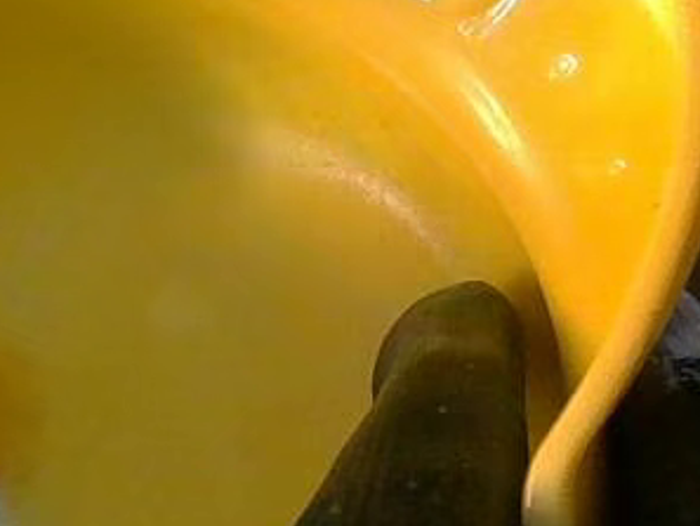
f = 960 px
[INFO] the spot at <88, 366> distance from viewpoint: 12.8 cm
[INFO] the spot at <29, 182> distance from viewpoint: 11.9 cm
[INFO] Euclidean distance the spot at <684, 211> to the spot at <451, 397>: 2.2 cm
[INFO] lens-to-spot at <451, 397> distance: 6.9 cm
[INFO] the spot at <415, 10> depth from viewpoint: 8.9 cm
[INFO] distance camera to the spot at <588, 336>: 7.5 cm
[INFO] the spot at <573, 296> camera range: 8.0 cm
